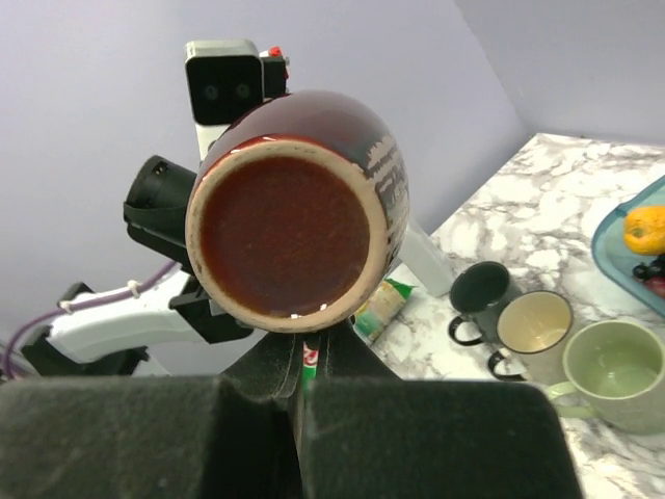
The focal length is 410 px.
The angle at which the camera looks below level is 26 degrees.
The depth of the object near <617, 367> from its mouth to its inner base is 8.7cm.
